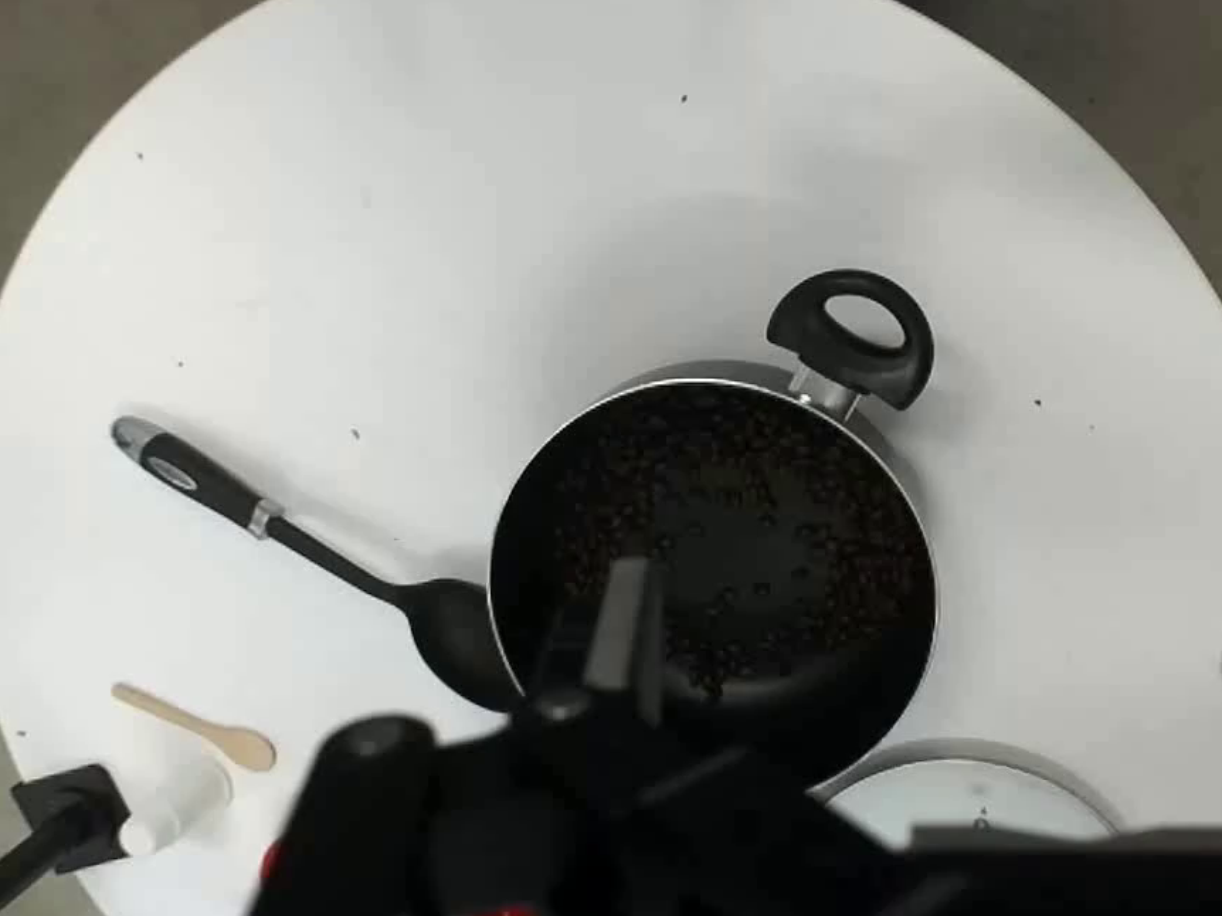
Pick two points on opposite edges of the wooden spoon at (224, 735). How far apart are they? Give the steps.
Physical size ≈ 11.1 cm
Endpoints: (137, 688), (272, 762)
Size in the image = √((272 − 137)² + (762 − 688)²) = 154 px
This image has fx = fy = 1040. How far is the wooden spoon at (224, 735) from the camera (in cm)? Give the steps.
Depth = focal length × physical size / size in the image = 1040 × 11.1 / 154 = 75.0 cm
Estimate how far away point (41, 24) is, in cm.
141.9
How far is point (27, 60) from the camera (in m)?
1.435
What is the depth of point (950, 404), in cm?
61.9
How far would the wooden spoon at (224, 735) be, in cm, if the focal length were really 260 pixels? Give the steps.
Depth = focal length × physical size / size in the image = 260 × 11.1 / 154 = 18.7 cm
